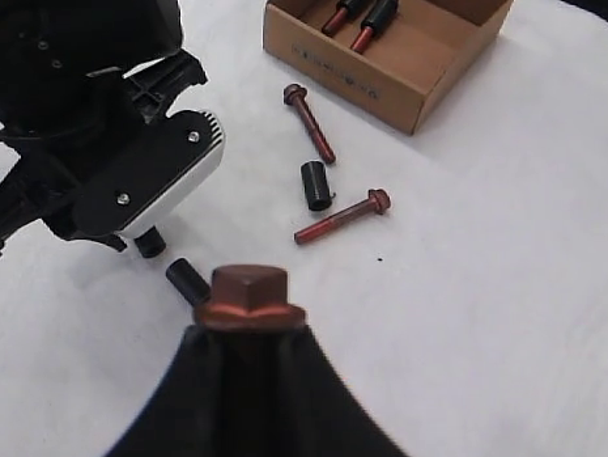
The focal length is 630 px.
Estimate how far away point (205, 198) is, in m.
0.47
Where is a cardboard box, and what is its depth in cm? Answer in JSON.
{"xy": [343, 62], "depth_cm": 48.8}
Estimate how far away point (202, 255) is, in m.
0.45
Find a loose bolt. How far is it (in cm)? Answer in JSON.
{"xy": [310, 123], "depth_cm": 49.2}
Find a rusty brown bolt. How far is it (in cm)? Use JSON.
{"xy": [250, 295], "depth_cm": 10.5}
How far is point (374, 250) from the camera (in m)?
0.45
